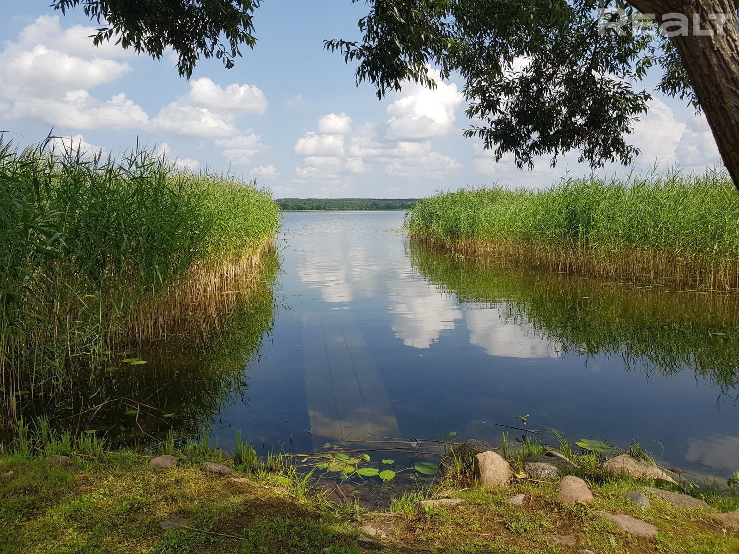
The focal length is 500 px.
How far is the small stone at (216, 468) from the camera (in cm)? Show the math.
Opposite edges: (200, 466), (233, 470)
Actual size ≈ 25.7 cm
Size in pixels = √((233 − 200)² + (470 − 466)²) = 33 px
Depth = focal length × actual size ÷ size in pixels = 500 × 25.7 ÷ 33 = 389.4 cm
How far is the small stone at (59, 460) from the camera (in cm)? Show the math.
Opposite edges: (46, 458), (69, 461)
Actual size ≈ 17.7 cm
Size in pixels = √((69 − 46)² + (461 − 458)²) = 23 px
Depth = focal length × actual size ÷ size in pixels = 500 × 17.7 ÷ 23 = 384.8 cm
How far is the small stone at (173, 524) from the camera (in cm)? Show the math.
Opposite edges: (160, 525), (191, 521)
Actual size ≈ 18.9 cm
Size in pixels = √((191 − 160)² + (525 − 521)²) = 31 px
Depth = focal length × actual size ÷ size in pixels = 500 × 18.9 ÷ 31 = 304.8 cm
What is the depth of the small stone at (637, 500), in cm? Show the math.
Opposite edges: (628, 493), (650, 507)
Actual size ≈ 18.0 cm
Size in pixels = √((650 − 628)² + (507 − 493)²) = 26 px
Depth = focal length × actual size ÷ size in pixels = 500 × 18.0 ÷ 26 = 346.2 cm
